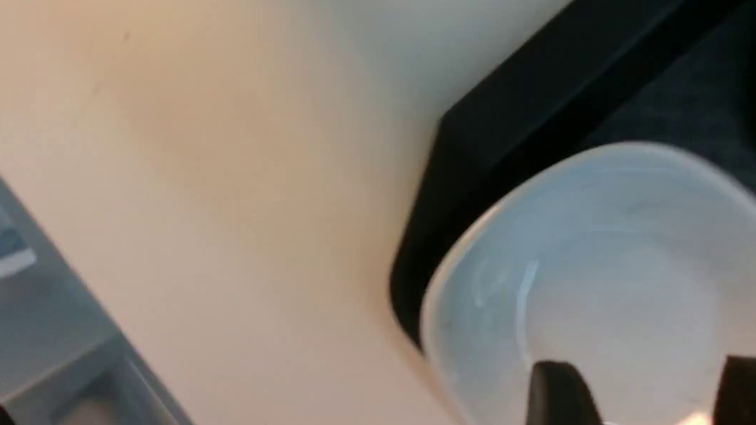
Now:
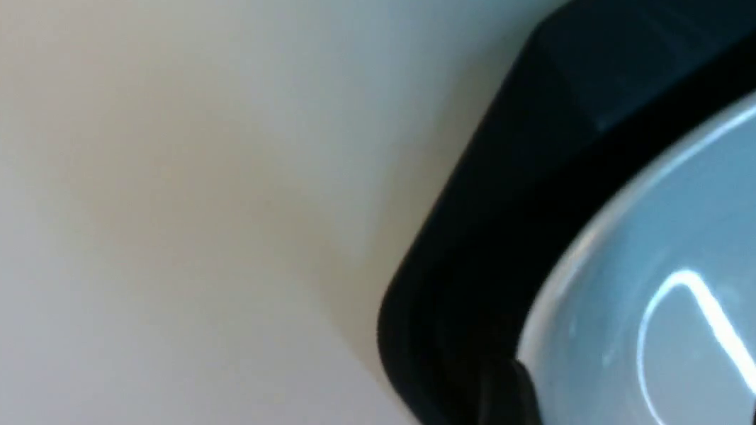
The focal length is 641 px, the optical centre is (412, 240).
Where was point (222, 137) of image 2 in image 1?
[295, 189]
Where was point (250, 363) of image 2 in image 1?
[317, 322]
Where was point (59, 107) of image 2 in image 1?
[211, 179]
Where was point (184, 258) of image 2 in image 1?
[278, 260]
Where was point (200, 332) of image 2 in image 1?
[288, 304]
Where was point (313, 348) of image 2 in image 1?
[352, 311]
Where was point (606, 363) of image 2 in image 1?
[529, 314]
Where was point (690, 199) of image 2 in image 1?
[556, 204]
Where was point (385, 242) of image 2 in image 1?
[389, 244]
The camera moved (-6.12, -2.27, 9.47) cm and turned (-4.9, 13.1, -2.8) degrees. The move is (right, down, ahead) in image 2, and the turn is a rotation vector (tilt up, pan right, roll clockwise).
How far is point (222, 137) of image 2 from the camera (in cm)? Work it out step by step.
Same point in image 1: (295, 189)
Lens distortion: small
Without the rotation = (295, 189) rotated by (4.9, -13.1, 2.8) degrees = (136, 117)
Shift in x = 136 − 222 = -86 px
Pixels from centre = 136 − 412 = -276 px
Depth = (focal length × move right − pixels from centre × move ahead) / shift = (641 × (-6.12) − (-276) × 9.47) / (-86) = (-3922.92 − (-2613.72)) / (-86) = -1309.2 / (-86) = 15.2 cm
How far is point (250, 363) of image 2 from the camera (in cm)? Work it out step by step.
Same point in image 1: (317, 322)
Lens distortion: small
Without the rotation = (317, 322) rotated by (4.9, -13.1, 2.8) degrees = (158, 261)
Shift in y = 261 − 363 = -102 px
Pixels from centre = 261 − 240 = 21 px
Depth = (focal length × move down − pixels from centre × move ahead) / shift = (641 × (-2.27) − 21 × 9.47) / (-102) = (-1455.07 − 198.87) / (-102) = -1653.94 / (-102) = 16.2 cm
